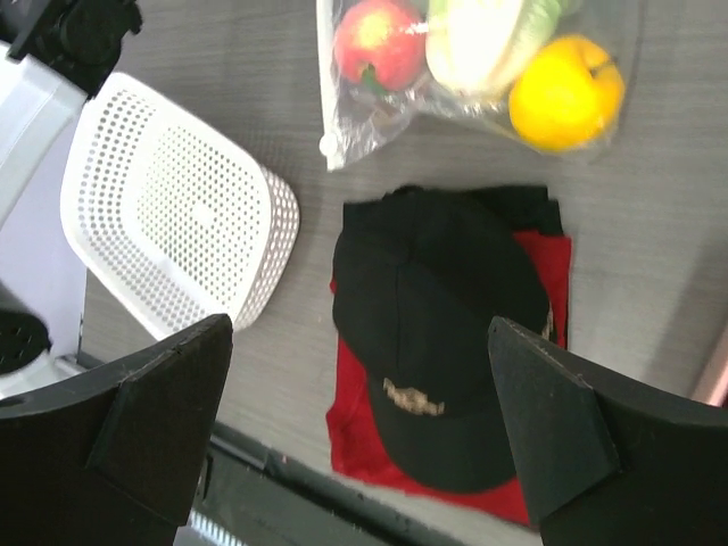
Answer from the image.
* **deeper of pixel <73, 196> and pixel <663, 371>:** pixel <73, 196>
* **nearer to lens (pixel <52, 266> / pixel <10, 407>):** pixel <10, 407>
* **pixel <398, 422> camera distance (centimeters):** 40.6
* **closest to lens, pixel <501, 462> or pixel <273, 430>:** pixel <501, 462>
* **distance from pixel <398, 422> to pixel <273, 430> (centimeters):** 21.0
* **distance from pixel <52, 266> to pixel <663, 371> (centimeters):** 87.4
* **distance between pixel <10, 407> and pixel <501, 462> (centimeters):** 37.3
